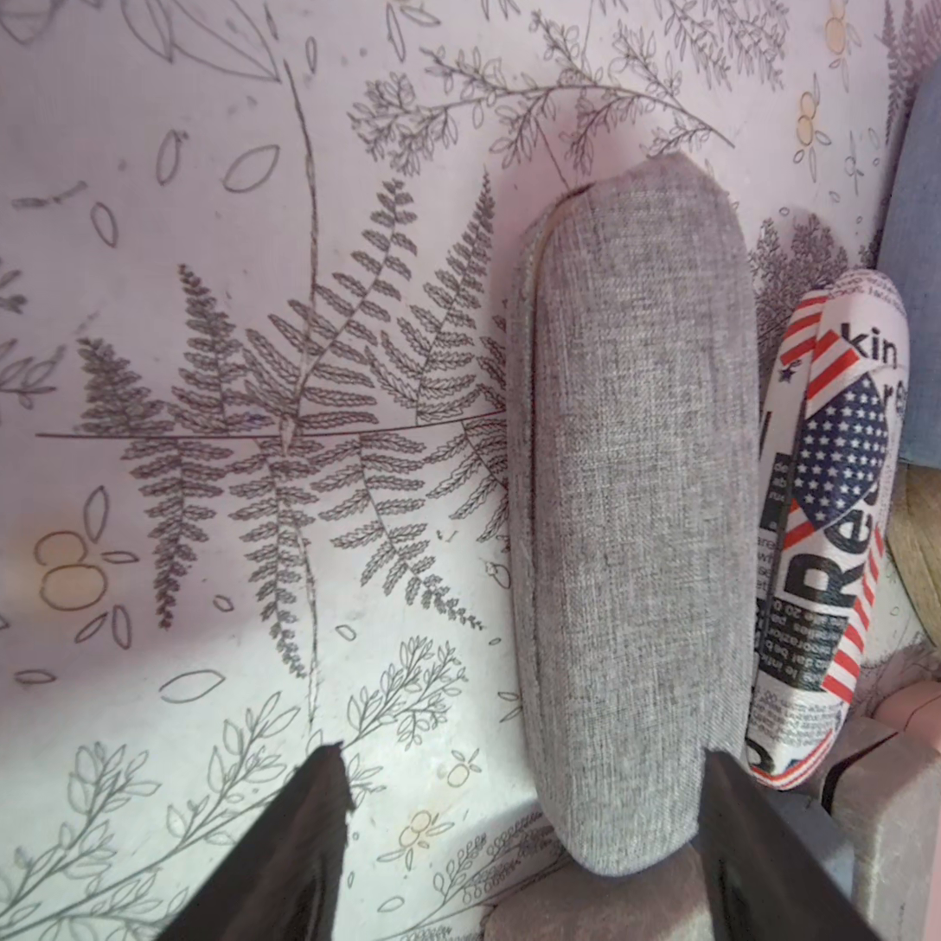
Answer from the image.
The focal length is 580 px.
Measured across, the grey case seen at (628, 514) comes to 6 centimetres.
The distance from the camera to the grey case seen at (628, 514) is 13 centimetres.
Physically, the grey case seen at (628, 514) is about 16 centimetres in length.
